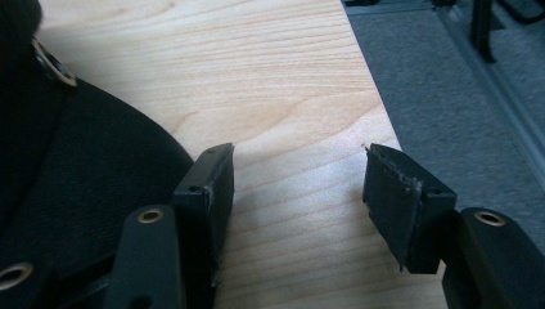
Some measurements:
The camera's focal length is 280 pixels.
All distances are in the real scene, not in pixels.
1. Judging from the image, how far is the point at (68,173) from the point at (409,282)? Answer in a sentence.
The segment joining the point at (68,173) and the point at (409,282) has a length of 13.6 centimeters.
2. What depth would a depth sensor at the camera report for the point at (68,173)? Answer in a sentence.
The image puts the point at (68,173) at a depth of 11.1 centimeters.
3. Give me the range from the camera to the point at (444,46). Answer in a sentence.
Looking through the camera, the point at (444,46) is about 96.7 centimeters away.
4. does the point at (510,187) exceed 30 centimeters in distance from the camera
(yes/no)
yes
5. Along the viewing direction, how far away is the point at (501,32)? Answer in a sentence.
The point at (501,32) lies at roughly 98.2 centimeters from the camera.
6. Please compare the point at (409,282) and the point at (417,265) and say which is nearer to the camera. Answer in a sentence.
Of the point at (409,282) and the point at (417,265), the shallower in depth is the point at (417,265).
